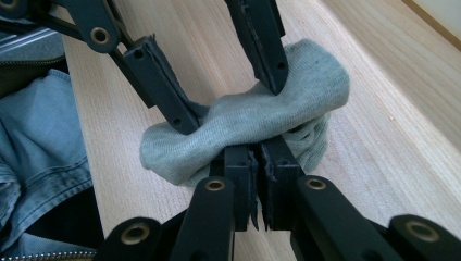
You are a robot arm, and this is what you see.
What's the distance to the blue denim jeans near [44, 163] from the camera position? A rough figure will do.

Its depth is about 0.19 m.

